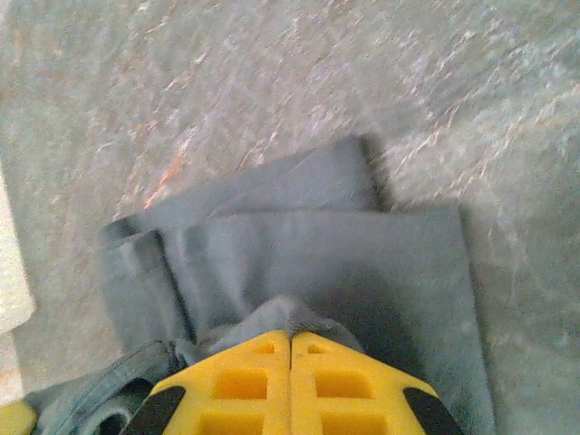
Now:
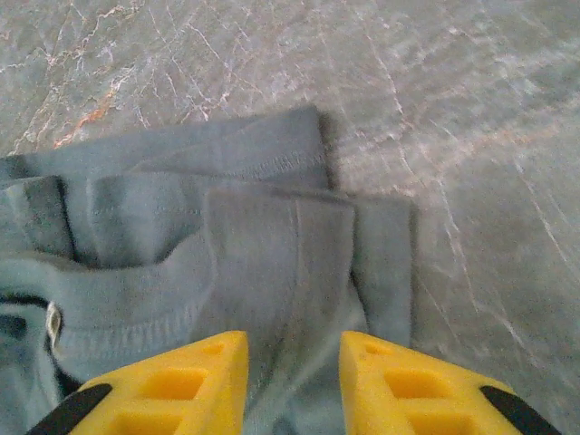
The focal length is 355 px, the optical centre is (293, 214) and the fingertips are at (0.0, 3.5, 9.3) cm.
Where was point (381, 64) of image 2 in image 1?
[404, 80]
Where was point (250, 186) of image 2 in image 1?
[311, 215]
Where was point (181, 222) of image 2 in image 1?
[258, 256]
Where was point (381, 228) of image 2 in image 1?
[431, 236]
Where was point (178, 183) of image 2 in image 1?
[249, 222]
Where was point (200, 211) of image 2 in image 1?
[272, 244]
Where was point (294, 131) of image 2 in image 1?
[339, 160]
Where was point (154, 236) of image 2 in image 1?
[237, 272]
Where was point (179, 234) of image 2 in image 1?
[258, 266]
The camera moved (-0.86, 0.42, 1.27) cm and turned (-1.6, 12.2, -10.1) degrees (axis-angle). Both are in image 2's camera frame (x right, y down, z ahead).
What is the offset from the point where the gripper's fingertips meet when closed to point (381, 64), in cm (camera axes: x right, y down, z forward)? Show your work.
Same point in image 1: (404, 80)
Lens distortion: small
Corrected for the turn = (404, 80) rotated by (1.6, -12.2, 10.1) degrees = (348, 90)
Shift in x = 348 - 381 = -33 px
Pixels from centre = 348 - 293 = 55 px
Depth = (focal length * move right - pixels from centre * move ahead) / shift = (355 * (-0.86) - 55 * 1.27) / (-33) = (-305.3 - 69.85) / (-33) = -375.15 / (-33) = 11.4 cm
Right of the camera = (x - centre x) * depth / focal length = (381 - 293) * 11.4 / 355 = 2.8 cm
Down from the camera = (y - centre y) * depth / focal length = (64 - 214) * 11.4 / 355 = -4.8 cm
Offset = (right, down, depth) - fingertips = (2.8, -4.8, 11.4) - (0.0, 3.5, 9.3) = (2.8, -8.3, 2.1) cm
Between the fingers? no
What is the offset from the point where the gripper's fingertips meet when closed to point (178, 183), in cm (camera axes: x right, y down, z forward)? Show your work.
Same point in image 1: (249, 222)
Lens distortion: small, but the point shifts too little to triangulate reliably
Estimated depth ~ 14.4 cm
Right of the camera = (x - centre x) * depth / focal length = (178 - 293) * 14.4 / 355 = -4.7 cm
Down from the camera = (y - centre y) * depth / focal length = (183 - 214) * 14.4 / 355 = -1.3 cm
Offset = (right, down, depth) - fingertips = (-4.7, -1.3, 14.4) - (0.0, 3.5, 9.3) = (-4.7, -4.8, 5.1) cm
Between the fingers? no
